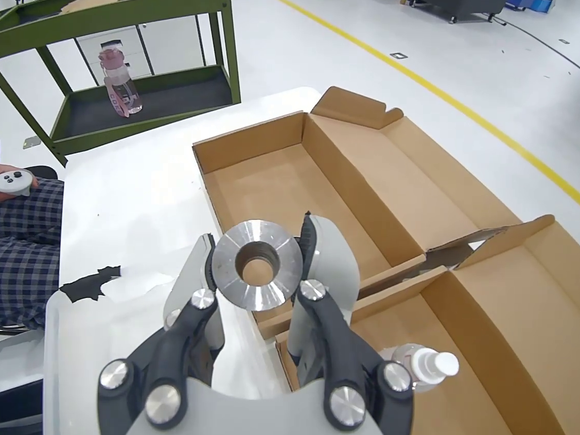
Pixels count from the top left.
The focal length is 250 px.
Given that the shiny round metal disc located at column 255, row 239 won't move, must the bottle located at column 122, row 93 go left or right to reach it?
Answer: Right.
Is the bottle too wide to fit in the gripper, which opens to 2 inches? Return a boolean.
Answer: True
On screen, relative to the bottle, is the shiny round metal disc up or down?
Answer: Down.
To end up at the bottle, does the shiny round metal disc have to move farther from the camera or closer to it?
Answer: Farther.
